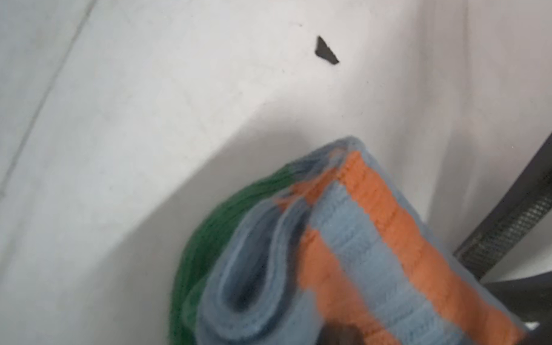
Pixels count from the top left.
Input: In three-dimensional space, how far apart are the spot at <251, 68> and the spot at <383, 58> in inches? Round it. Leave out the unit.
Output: 2
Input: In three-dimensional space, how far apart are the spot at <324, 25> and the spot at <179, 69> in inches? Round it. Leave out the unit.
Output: 2
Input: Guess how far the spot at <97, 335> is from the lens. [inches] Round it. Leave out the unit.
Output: 4
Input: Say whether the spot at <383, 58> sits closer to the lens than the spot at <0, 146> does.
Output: No
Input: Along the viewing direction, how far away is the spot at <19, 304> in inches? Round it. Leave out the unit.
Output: 4
